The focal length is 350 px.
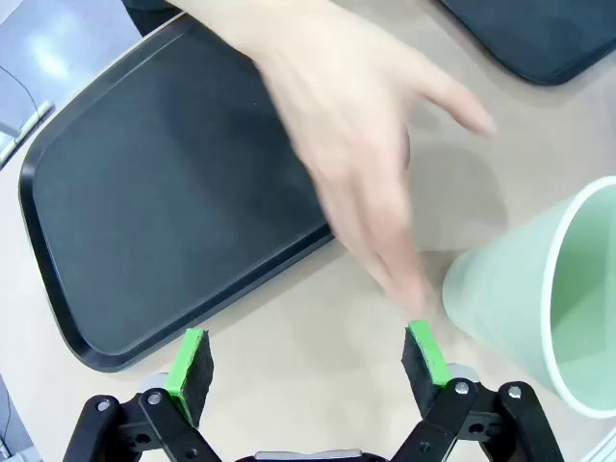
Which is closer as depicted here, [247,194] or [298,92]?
[298,92]

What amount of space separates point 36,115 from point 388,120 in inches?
78.28

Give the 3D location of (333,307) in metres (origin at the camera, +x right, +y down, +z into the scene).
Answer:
(0.019, 0.051, 0.250)

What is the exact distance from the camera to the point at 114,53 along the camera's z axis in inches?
53.60

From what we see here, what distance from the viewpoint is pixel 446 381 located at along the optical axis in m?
0.094

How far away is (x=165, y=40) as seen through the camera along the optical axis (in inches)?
11.60

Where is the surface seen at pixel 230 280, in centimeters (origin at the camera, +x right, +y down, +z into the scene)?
(-5.8, 3.3, 25.8)

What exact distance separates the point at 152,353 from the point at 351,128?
232mm

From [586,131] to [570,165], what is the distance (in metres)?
0.048

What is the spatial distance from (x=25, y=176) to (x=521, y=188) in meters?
0.486

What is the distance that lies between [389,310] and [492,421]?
6.42 inches

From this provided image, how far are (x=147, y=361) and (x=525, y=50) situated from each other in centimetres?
44.5

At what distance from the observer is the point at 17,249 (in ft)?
0.954

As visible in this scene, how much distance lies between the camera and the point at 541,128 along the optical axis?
24.7 centimetres

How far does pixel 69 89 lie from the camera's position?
1377 millimetres

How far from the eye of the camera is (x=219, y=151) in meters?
0.272

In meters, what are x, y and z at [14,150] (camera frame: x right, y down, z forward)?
(-1.595, -0.473, 1.378)

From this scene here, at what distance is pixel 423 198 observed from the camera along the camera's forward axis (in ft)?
0.827

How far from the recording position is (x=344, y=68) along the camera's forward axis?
0.159 metres

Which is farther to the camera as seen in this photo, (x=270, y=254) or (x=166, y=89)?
(x=166, y=89)

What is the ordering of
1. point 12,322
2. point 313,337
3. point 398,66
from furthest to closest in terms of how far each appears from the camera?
point 12,322, point 313,337, point 398,66

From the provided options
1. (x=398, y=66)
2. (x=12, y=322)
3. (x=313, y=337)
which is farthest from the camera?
(x=12, y=322)

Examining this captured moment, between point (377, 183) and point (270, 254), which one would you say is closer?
point (377, 183)
